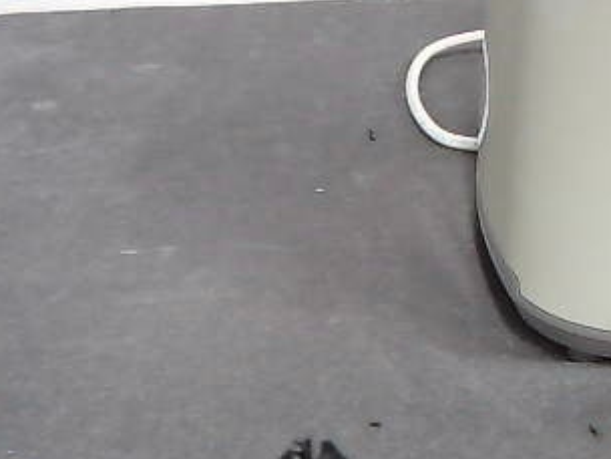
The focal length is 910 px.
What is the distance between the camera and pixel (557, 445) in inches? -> Roughly 11.8 in.
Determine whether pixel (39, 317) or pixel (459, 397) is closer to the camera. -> Pixel (459, 397) is nearer.
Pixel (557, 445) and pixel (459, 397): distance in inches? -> Best guess: 1.5 in.
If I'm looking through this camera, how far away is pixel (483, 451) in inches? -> Maybe 11.8 in.
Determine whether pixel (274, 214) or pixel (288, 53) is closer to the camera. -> Pixel (274, 214) is closest.
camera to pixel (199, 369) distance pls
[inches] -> It's 13.7 in away.
